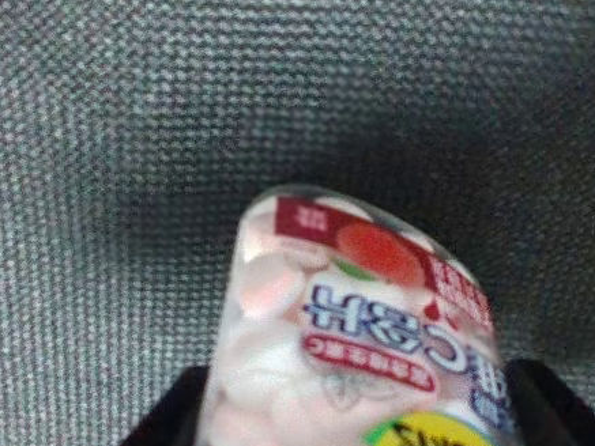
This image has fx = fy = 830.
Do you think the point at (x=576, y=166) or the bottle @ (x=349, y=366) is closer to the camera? bottle @ (x=349, y=366)
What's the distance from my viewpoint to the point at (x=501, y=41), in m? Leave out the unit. 0.120
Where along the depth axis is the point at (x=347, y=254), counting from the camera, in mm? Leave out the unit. 107
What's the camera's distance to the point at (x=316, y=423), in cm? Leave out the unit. 8.7
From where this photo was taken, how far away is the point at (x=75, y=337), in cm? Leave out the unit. 15.5
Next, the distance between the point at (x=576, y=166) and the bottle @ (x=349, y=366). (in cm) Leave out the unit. 5.8
